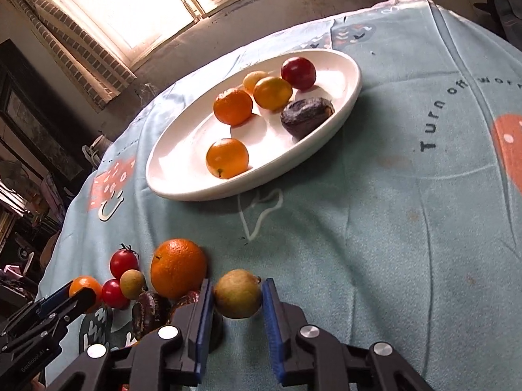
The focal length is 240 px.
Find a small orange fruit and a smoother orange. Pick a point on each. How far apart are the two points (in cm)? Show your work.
Small orange fruit: pixel (233, 105), depth ≈ 24.3 cm
Smoother orange: pixel (226, 157), depth ≈ 18.4 cm
Gap in the image plane ≈ 7.8 cm
Depth gap = 24.3 - 18.4 = 5.9 cm
Distance = √(gap in the image plane² + depth gap²) = √(7.8² + 5.9²) = 9.8 cm
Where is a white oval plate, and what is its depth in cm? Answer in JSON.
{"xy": [178, 174], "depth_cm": 26.0}
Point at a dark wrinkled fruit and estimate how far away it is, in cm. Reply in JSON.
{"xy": [301, 116], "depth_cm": 16.9}
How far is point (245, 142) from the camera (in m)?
0.236
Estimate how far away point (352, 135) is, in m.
0.164
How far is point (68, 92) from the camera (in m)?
1.130
